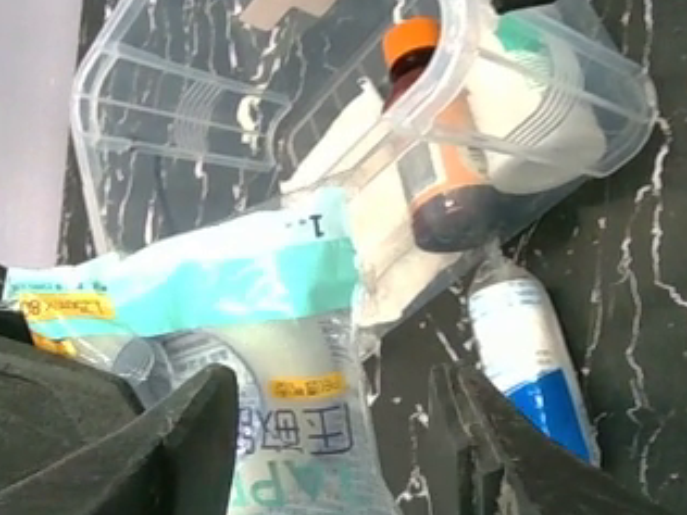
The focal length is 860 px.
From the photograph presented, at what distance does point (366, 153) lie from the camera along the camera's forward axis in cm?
26.1

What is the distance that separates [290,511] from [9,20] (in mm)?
659

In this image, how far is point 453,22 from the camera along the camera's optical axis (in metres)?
0.24

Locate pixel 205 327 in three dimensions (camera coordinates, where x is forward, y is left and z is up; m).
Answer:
(0.149, 0.024, -0.012)

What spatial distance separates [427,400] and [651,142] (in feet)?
0.51

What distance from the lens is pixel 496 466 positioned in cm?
9.4

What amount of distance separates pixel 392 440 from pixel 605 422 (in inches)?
4.65

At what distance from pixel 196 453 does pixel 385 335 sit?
302 mm

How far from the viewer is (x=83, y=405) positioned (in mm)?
154

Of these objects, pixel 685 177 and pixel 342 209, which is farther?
pixel 685 177

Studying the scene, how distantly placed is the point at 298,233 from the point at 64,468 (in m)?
0.06

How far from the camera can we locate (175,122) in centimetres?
45.3

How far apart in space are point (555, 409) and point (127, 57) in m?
0.26

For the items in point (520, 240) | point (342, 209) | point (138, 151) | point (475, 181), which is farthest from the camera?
point (138, 151)

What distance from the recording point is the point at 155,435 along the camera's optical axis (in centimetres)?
10.6

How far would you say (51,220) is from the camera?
0.74 meters

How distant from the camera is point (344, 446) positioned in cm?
15.1

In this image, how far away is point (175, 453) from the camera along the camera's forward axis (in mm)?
107

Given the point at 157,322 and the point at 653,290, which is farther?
the point at 653,290

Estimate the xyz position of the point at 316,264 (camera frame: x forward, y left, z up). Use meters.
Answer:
(0.143, 0.004, -0.001)

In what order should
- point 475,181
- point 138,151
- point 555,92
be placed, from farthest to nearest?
point 138,151
point 475,181
point 555,92

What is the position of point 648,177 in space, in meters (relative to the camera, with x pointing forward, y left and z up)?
(0.323, -0.117, 0.031)

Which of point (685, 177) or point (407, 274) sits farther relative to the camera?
point (407, 274)
